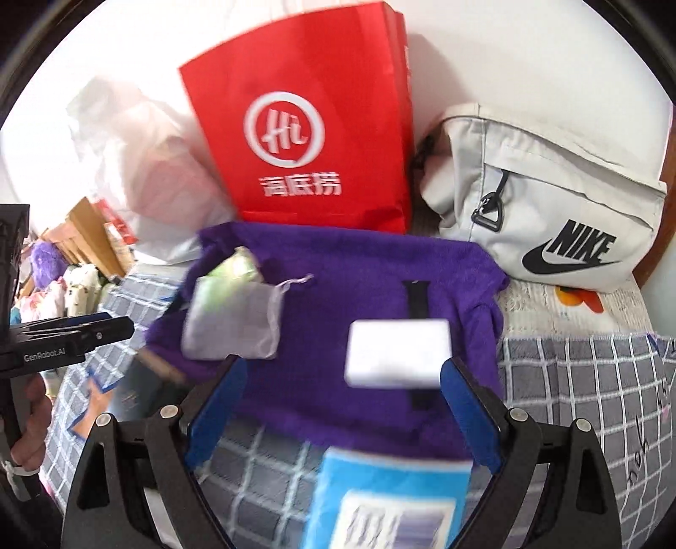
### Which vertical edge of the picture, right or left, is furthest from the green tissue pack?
Right.

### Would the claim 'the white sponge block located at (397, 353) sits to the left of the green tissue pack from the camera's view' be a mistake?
Yes.

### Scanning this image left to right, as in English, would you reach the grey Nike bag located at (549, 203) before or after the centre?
After.

